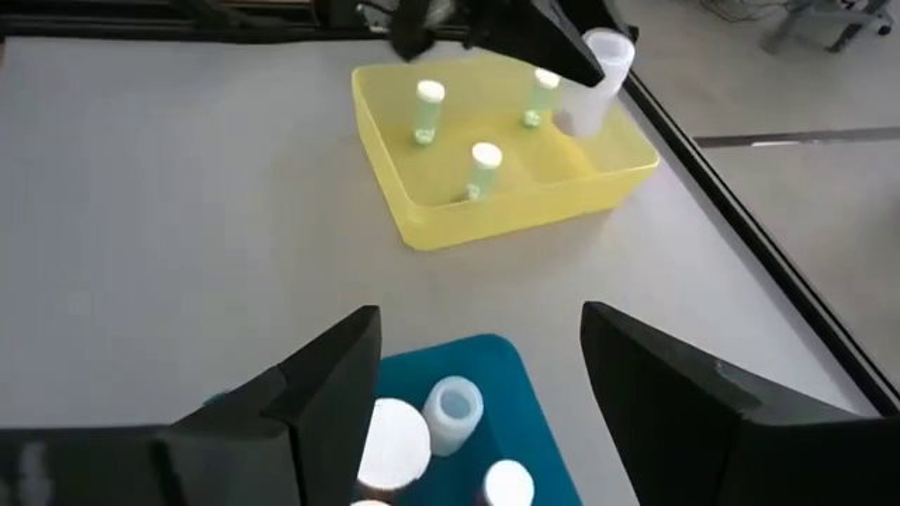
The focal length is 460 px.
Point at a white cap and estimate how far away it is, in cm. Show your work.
Location: (508, 478)
Edge pixels: (484, 482), (532, 482)
Size in pixels = 532 - 484 = 48 px
True size ≈ 2.5 cm
Depth = focal length · true size / size in pixels = 460 · 2.5 / 48 = 24.0 cm
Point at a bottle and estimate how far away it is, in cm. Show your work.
Location: (429, 89)
Edge pixels: (426, 144), (431, 80)
Size in pixels = √((431 - 426)² + (144 - 80)²) = 64 px
True size ≈ 6.4 cm
Depth = focal length · true size / size in pixels = 460 · 6.4 / 64 = 46.0 cm
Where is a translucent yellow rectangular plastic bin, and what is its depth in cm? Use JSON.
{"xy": [605, 159], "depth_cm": 47.1}
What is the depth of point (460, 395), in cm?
26.4
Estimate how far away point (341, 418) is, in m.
0.077
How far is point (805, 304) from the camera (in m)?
0.416
